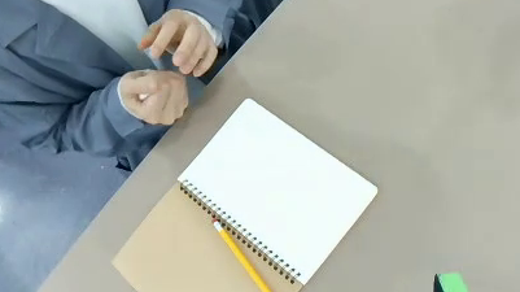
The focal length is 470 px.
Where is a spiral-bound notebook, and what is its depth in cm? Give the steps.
Position in the image: (282, 195)
Opposite edges: (179, 178), (303, 283)
Size in pixels = sqrt((303 - 179)**2 + (283 - 178)**2) = 162 px
True size ~ 20.4 cm
Depth = focal length * true size / size in pixels = 470 * 20.4 / 162 = 59.2 cm
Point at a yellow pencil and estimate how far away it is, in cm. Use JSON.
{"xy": [223, 234], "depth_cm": 55.3}
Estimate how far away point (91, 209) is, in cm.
157.8
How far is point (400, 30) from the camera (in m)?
0.60
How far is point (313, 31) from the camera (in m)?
0.63
